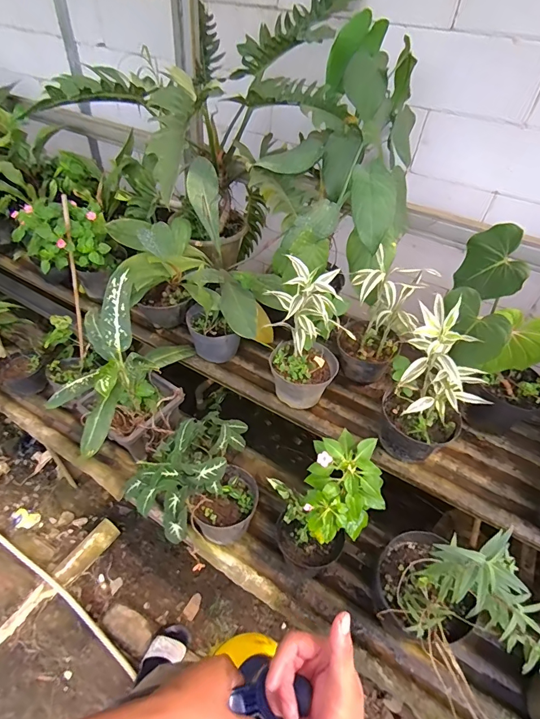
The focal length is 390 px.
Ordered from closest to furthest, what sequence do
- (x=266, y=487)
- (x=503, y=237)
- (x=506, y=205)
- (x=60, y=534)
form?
(x=503, y=237) → (x=266, y=487) → (x=506, y=205) → (x=60, y=534)

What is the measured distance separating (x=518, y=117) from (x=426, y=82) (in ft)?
1.029

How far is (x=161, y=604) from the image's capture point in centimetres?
137.7

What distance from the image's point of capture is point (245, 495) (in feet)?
3.514

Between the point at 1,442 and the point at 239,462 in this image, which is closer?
the point at 239,462

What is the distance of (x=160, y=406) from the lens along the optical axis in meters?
1.192

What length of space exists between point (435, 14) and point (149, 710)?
1732 millimetres

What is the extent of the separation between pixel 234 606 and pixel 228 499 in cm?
60.7

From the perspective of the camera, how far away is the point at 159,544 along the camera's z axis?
1.583 m

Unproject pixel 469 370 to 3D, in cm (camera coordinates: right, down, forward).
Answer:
(43.1, 2.4, 85.3)

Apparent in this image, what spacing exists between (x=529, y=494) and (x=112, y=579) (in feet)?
4.564

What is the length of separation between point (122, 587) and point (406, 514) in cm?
116.5

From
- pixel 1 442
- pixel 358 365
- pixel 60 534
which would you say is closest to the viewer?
pixel 358 365

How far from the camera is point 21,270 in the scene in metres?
1.482

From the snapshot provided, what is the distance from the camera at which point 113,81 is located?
102.5 cm

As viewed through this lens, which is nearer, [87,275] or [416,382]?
[416,382]

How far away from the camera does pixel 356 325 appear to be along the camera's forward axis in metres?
1.157

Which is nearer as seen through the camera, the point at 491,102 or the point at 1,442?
the point at 491,102

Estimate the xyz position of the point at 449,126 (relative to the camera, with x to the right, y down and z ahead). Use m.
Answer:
(0.606, -0.788, 1.337)

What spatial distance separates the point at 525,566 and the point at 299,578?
657 millimetres

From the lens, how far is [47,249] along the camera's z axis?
1.193 metres

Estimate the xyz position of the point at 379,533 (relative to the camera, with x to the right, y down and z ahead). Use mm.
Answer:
(311, 495, 1112)

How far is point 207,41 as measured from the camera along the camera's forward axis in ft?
4.143
